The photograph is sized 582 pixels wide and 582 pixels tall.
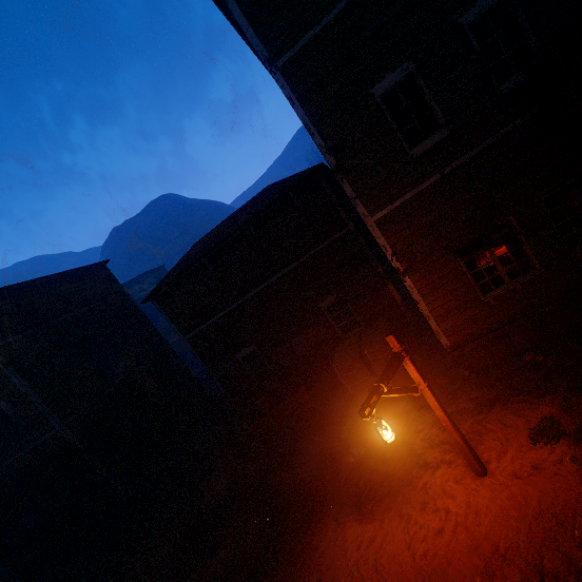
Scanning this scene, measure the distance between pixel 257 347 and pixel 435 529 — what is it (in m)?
8.49

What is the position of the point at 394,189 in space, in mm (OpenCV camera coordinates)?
(2439, -2342, 7901)

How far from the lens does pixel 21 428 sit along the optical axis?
14.0 m

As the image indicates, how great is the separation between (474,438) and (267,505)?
6.04 metres

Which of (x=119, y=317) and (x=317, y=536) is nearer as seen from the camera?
(x=317, y=536)

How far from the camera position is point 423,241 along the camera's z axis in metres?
8.06

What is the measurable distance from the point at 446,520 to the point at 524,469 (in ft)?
5.51

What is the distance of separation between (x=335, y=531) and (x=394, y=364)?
4.43 metres

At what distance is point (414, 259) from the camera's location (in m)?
8.21

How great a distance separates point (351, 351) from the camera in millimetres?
10686

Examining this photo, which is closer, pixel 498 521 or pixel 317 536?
pixel 498 521

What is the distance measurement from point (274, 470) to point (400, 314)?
22.0ft

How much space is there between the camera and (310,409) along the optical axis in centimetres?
1114

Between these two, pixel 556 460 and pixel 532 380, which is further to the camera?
pixel 532 380

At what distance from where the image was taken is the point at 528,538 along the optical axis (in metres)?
4.85

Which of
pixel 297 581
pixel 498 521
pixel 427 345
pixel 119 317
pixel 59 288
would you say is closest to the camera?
pixel 498 521

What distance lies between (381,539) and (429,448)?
2.27 metres

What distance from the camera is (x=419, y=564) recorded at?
18.0ft

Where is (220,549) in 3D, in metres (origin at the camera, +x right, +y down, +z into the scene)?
(-1.91, 7.13, 9.01)

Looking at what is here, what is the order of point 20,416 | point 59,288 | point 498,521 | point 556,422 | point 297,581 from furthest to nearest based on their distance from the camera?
1. point 59,288
2. point 20,416
3. point 297,581
4. point 556,422
5. point 498,521

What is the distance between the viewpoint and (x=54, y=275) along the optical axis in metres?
17.1

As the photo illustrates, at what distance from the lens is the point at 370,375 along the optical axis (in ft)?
33.3

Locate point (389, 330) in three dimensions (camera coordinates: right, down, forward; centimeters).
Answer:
(311, 127, 1040)
